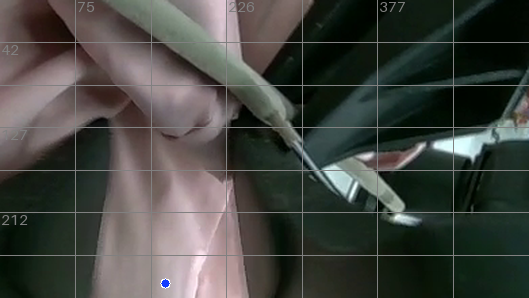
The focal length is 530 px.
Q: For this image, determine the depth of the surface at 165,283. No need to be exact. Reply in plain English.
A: 15 cm from the camera.
